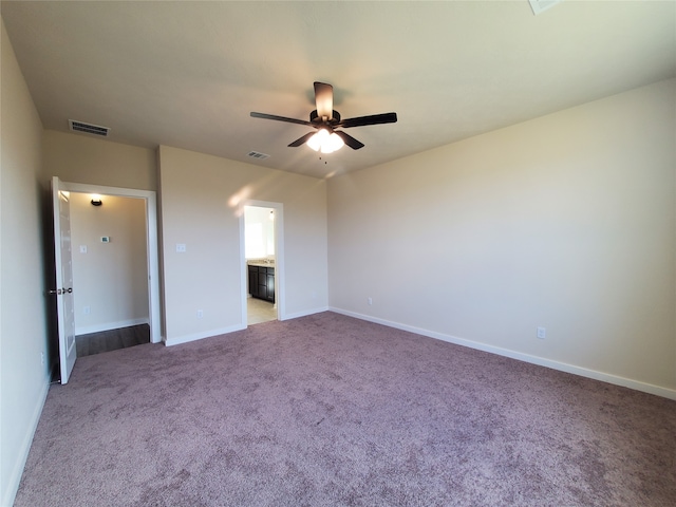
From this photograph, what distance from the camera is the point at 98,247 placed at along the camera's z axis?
4.50 meters

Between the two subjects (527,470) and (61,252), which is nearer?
(527,470)

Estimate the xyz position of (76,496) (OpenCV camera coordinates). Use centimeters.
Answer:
(-144, 134, 153)

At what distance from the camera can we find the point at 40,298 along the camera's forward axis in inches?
104

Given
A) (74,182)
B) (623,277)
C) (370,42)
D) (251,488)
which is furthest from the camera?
(74,182)

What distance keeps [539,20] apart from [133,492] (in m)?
3.71

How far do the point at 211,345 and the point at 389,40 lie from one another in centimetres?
391

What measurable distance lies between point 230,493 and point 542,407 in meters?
2.44

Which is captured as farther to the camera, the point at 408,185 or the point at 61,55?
the point at 408,185

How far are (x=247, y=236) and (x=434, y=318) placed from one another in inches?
231

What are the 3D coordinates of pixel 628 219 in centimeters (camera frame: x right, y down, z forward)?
(268, -32, 256)

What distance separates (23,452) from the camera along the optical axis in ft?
5.83

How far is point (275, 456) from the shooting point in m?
1.81

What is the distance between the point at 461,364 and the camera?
315 centimetres

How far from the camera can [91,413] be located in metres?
2.29

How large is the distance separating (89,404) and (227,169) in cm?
329

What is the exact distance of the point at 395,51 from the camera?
1.99m

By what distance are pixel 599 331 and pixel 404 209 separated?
8.77 feet

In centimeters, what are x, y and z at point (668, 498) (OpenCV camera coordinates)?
(180, 133, 151)

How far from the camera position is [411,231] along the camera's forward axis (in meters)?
4.28

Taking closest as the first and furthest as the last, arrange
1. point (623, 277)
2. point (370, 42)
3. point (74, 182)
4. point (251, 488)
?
point (251, 488) < point (370, 42) < point (623, 277) < point (74, 182)

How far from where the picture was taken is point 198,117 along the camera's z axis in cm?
294

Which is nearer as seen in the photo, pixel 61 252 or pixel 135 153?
pixel 61 252
